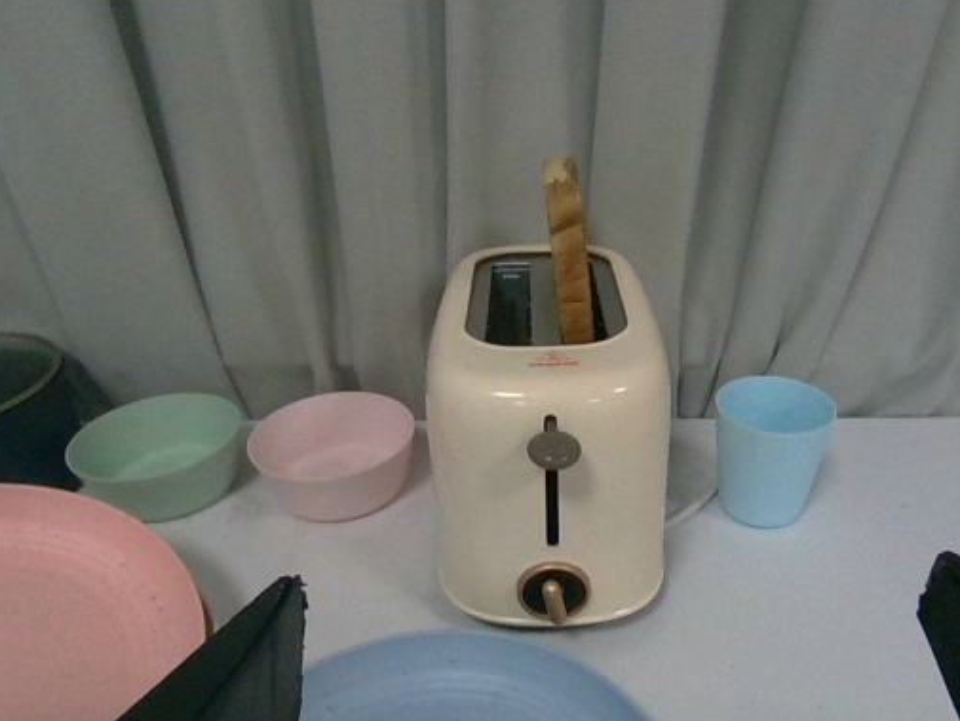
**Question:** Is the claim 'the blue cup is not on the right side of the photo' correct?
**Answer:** No.

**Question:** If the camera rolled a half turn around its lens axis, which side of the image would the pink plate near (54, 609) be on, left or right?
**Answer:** Right.

